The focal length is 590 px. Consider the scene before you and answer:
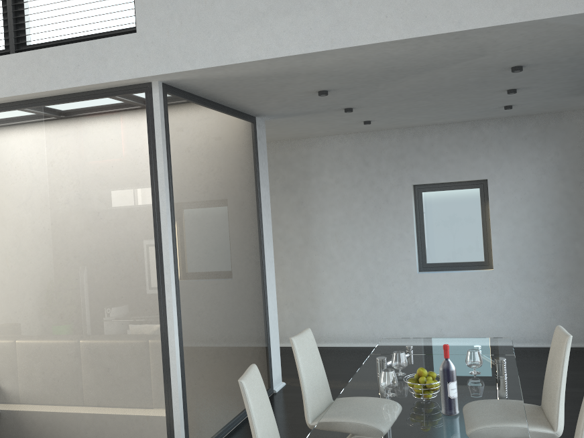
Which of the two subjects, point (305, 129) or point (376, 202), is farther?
point (376, 202)

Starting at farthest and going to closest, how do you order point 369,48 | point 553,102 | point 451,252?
point 451,252 → point 553,102 → point 369,48

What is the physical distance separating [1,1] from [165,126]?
1675mm

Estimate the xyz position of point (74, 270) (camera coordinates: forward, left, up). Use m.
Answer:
(4.36, 1.58, -0.37)

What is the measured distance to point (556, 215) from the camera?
6.77 metres

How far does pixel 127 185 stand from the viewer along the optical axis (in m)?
4.20

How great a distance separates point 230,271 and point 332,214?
279cm

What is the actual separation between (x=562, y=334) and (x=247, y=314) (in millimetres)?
2790

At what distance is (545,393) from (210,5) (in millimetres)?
3131

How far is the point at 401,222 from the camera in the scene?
7.33 metres

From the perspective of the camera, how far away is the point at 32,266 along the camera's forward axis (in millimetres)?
4478

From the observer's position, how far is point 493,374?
3.38m

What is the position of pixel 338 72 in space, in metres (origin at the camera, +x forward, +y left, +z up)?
(4.16, -0.33, 1.03)

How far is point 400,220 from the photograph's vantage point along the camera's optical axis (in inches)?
289

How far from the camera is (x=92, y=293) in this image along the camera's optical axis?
432 centimetres

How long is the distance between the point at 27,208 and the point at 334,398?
3.11 meters

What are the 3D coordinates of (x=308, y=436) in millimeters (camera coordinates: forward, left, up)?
(2645, -75, -964)

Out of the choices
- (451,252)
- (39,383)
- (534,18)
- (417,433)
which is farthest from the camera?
(451,252)

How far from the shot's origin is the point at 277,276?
7.86 metres

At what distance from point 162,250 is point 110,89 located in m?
1.20

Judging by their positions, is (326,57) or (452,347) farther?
(452,347)

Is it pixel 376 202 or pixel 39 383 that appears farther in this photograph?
pixel 376 202

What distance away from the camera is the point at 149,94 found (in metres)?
4.12
